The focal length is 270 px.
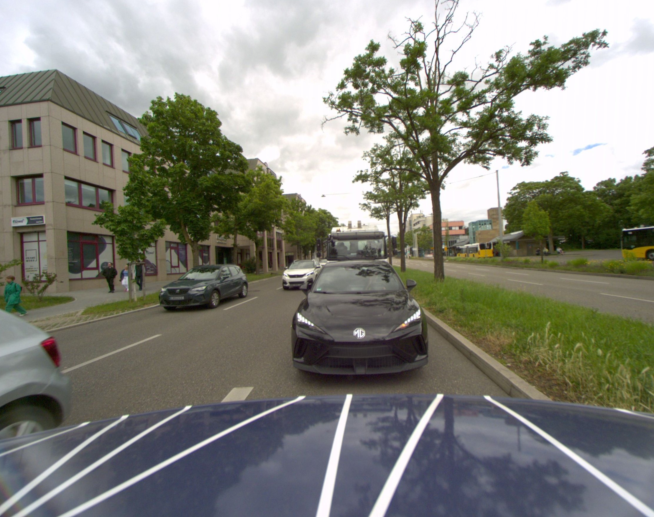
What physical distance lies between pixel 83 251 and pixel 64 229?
187 centimetres

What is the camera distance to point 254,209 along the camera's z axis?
23.1 metres

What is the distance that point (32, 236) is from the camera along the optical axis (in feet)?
57.9

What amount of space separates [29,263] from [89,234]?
322 centimetres

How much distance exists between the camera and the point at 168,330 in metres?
7.39

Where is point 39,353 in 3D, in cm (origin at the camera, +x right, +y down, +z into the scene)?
(-227, 76, 236)

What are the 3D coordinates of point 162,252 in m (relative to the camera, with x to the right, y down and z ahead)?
(-13.89, -0.53, 24.47)

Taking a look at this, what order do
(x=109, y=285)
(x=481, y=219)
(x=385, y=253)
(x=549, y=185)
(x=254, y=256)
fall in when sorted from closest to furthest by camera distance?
(x=385, y=253)
(x=109, y=285)
(x=254, y=256)
(x=549, y=185)
(x=481, y=219)

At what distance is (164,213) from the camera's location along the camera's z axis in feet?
59.0

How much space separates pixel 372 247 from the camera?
10445 mm

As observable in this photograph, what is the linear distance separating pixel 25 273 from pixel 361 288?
71.6 ft

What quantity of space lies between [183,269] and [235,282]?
62.2 ft

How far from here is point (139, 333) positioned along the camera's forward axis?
7253mm

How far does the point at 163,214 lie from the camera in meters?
16.6

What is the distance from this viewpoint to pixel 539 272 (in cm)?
1971

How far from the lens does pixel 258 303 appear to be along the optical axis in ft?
37.0

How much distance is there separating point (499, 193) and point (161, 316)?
33806 mm

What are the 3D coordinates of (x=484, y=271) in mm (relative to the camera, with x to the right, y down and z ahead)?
(13740, 1164, 22114)

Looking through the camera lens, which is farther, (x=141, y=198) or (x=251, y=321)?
(x=141, y=198)

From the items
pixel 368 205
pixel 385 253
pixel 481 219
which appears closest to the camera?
pixel 385 253

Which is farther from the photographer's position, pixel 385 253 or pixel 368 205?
pixel 368 205

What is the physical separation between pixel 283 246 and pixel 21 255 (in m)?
30.1
